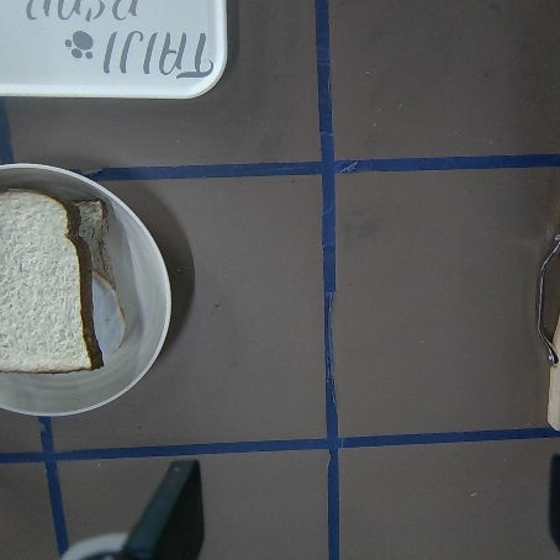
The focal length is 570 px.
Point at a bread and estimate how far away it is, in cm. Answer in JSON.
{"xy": [21, 260], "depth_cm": 42.2}
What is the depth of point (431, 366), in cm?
48.8
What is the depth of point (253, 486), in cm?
50.6
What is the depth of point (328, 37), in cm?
42.6
